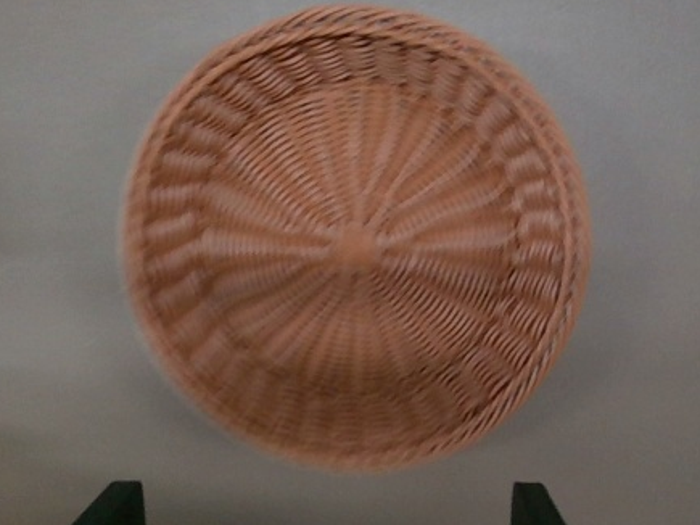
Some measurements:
Looking at this photo, what's the depth of pixel (160, 438)? Roughly is fine. Reply in plain English. From the lens, pixel (160, 438) is about 48 cm away.
the depth at pixel (140, 474)? Roughly is fine. Reply in plain English. The camera depth at pixel (140, 474) is 49 cm.
Quick one: depth of pixel (73, 380)? Roughly is fine. Reply in plain English. Pixel (73, 380) sits 48 cm from the camera.
In this picture, how far from the camera is pixel (338, 453)? Roughly is fine. Reply in plain English. Looking through the camera, pixel (338, 453) is about 42 cm away.
How far is pixel (90, 414) from where the picture was taken? Roughly is fine. Reply in plain English. From where the picture was taken, pixel (90, 414) is about 48 cm away.
I want to know how far pixel (222, 284) is from the camera. Roughly is fine. Reply in plain English. The camera is separated from pixel (222, 284) by 45 cm.
Please compute the straight-line distance between pixel (321, 506) and pixel (90, 414). Roughly is fine. Reply in plain English. The distance separating pixel (321, 506) and pixel (90, 414) is roughly 19 cm.
From this vantage point, how far off is pixel (321, 506)? Roughly is fine. Reply in plain English. Along the camera's viewing axis, pixel (321, 506) is 48 cm out.
